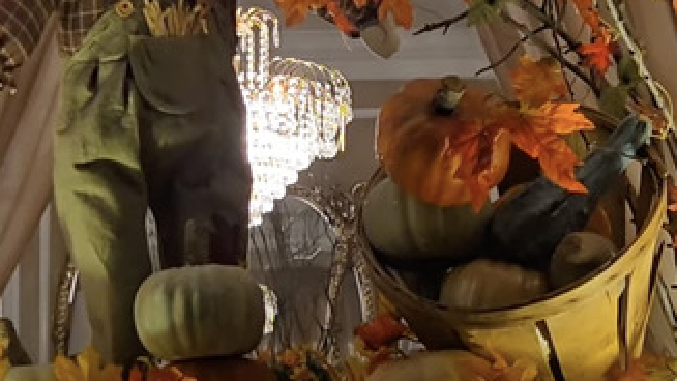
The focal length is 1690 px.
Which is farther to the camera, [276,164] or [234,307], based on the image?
[276,164]

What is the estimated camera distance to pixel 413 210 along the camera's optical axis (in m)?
1.97

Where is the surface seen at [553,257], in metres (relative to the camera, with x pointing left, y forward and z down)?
(-0.25, 1.96, 0.08)

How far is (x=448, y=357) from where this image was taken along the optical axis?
192 cm

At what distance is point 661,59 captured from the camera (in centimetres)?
222

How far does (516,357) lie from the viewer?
1931 millimetres

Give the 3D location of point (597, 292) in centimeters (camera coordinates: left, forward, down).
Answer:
(-29, 192, 11)

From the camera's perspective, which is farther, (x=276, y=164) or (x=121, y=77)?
(x=276, y=164)

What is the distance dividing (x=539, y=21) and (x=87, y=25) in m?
0.61

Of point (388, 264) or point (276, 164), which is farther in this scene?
point (276, 164)

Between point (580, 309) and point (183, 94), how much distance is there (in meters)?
0.53

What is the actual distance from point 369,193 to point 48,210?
1.27 ft

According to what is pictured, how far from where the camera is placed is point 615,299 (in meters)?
1.95

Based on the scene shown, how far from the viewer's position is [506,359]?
6.33ft

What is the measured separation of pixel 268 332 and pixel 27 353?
0.46 metres

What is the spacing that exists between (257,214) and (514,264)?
0.90 meters

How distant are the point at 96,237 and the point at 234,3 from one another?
1.13 feet

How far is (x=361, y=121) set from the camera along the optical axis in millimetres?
2862

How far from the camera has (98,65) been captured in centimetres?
201

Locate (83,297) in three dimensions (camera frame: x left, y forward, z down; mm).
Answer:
(300, 1995, 126)

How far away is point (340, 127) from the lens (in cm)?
302
